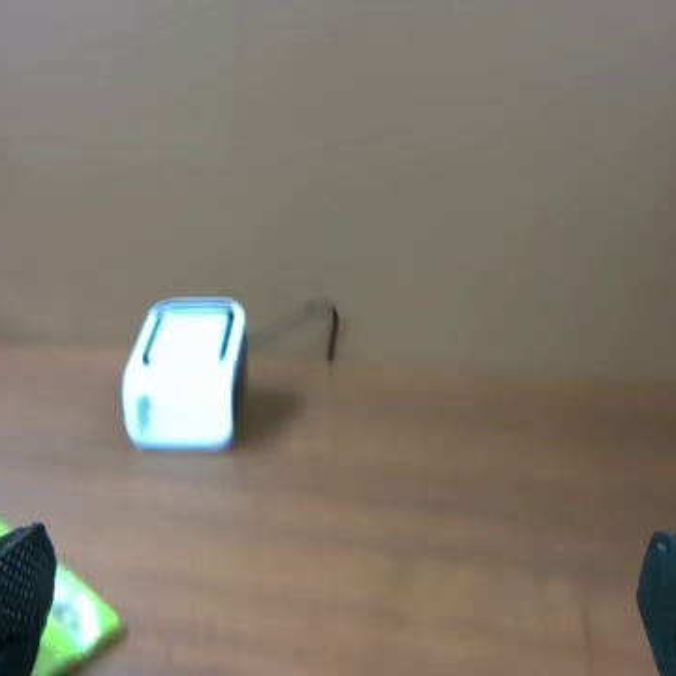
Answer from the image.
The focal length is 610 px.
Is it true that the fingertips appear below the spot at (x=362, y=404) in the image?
yes
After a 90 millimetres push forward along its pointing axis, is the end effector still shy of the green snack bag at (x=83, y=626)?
yes
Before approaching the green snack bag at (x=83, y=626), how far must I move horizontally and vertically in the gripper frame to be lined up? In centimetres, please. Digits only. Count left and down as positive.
(14.1, 20.2)
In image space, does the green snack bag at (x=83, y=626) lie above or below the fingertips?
below
